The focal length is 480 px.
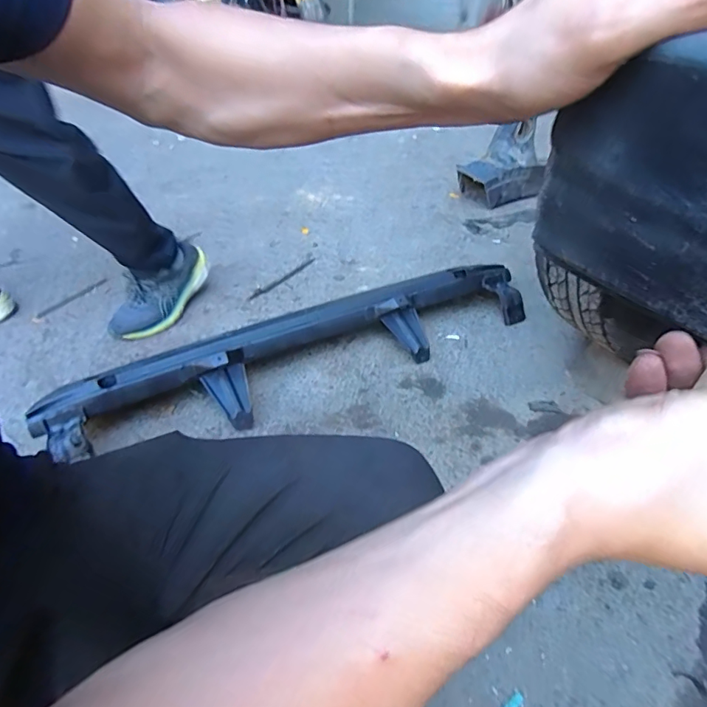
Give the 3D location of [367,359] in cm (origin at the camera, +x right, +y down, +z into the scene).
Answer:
(3.2, 1.4, 106.9)

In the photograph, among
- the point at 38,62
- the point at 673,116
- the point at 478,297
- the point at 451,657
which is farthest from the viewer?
the point at 478,297

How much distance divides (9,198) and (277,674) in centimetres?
231.2

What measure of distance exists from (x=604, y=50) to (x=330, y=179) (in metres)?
1.92

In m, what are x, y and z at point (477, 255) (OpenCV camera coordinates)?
(0.372, -0.294, 1.457)

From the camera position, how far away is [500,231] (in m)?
1.57

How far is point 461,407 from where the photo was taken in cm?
94.7

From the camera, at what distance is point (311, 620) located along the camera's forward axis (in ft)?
0.54

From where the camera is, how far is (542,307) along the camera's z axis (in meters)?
1.23

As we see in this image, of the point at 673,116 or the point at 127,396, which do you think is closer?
the point at 673,116

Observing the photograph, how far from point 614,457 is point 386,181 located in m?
1.96

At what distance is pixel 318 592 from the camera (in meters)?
0.17

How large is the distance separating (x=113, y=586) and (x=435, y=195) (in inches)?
70.30

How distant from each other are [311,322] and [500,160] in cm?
106.4

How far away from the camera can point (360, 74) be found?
262 millimetres

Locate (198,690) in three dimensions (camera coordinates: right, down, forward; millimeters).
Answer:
(-48, 105, 151)

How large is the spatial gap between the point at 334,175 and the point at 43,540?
190.7cm

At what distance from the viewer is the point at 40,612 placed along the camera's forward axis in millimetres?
305

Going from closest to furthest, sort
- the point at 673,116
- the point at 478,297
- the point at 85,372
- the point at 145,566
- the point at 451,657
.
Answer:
the point at 451,657 → the point at 673,116 → the point at 145,566 → the point at 85,372 → the point at 478,297

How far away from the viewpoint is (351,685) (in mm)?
153

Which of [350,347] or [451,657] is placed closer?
[451,657]

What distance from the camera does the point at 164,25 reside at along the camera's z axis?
30.0 cm

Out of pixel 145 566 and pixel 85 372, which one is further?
pixel 85 372
